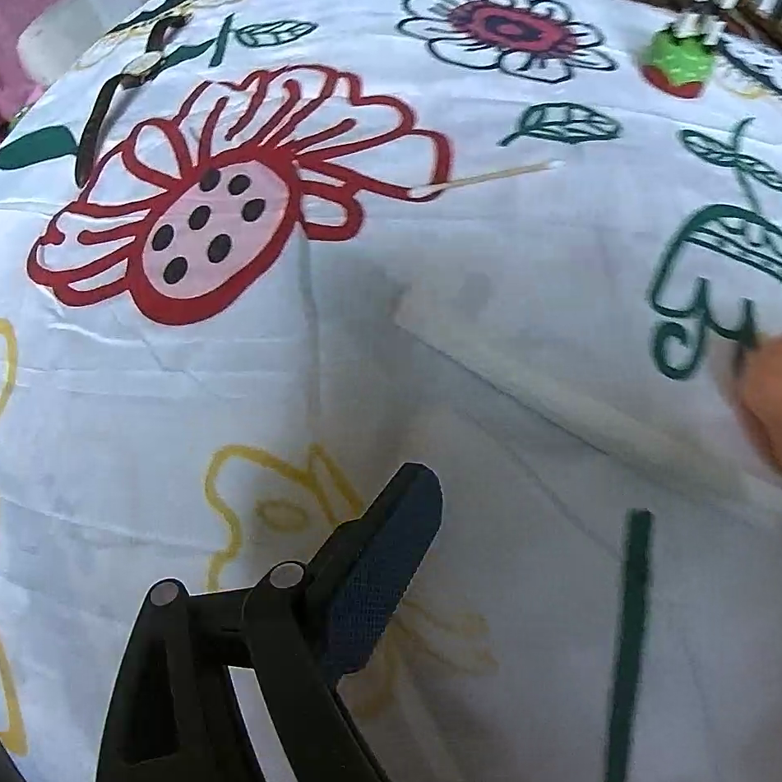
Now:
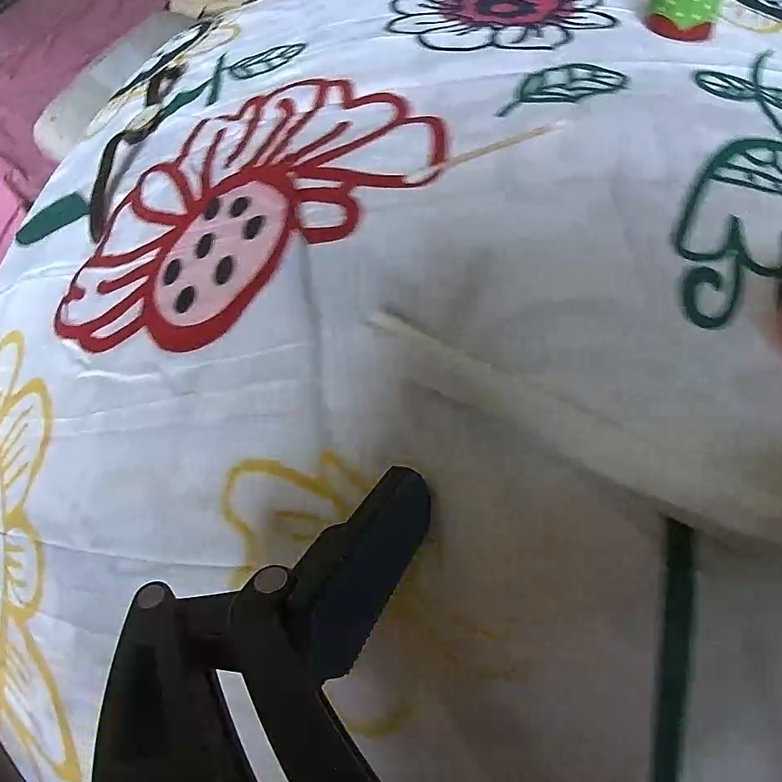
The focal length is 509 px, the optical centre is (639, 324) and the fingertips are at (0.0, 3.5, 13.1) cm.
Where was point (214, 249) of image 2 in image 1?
[209, 223]
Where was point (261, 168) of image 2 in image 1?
[264, 149]
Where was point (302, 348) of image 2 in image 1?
[297, 343]
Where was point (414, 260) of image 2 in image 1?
[410, 274]
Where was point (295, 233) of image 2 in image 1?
[296, 225]
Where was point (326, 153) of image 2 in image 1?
[331, 148]
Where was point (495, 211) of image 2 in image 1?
[489, 239]
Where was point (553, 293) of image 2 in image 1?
[537, 325]
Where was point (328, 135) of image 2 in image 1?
[334, 129]
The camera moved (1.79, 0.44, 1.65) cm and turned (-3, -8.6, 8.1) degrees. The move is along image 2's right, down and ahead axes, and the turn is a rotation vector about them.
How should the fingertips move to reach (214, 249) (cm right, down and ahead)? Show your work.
Same point in image 1: (209, 223)
Lens distortion: noticeable, but triangulation still works here
Without the rotation = (209, 223) rotated by (3, 8.6, -8.1) degrees = (313, 258)
Disparity in x = 313 - 214 = 99 px
Pixels from centre = 313 - 639 = -326 px
Depth = (focal length * move right - pixels from centre * move ahead) / disparity = (509 * 1.79 - (-326) * 1.65) / 99 = (911.11 - (-537.9)) / 99 = 1449.01 / 99 = 14.6 cm
Right of the camera: about -16.7 cm
Down from the camera: about -3.0 cm
From the fingertips = (right, down, depth) - fingertips = (-16.7, -3.0, 14.6) - (0.0, 3.5, 13.1) = (-16.7, -6.5, 1.5) cm
Would the fingertips close on that exact spot? no
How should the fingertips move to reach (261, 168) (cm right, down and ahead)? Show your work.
Same point in image 1: (264, 149)
Lens distortion: noticeable, but triangulation still works here
Without the rotation = (264, 149) rotated by (3, 8.6, -8.1) degrees = (346, 182)
Disparity in x = 346 - 261 = 85 px
Pixels from centre = 346 - 639 = -293 px
Depth = (focal length * move right - pixels from centre * move ahead) / disparity = (509 * 1.79 - (-293) * 1.65) / 85 = (911.11 - (-483.45)) / 85 = 1394.56 / 85 = 16.4 cm
Right of the camera: about -16.0 cm
Down from the camera: about -6.6 cm
From the fingertips = (right, down, depth) - fingertips = (-16.0, -6.6, 16.4) - (0.0, 3.5, 13.1) = (-16.0, -10.1, 3.3) cm
Would the fingertips close on that exact spot? no
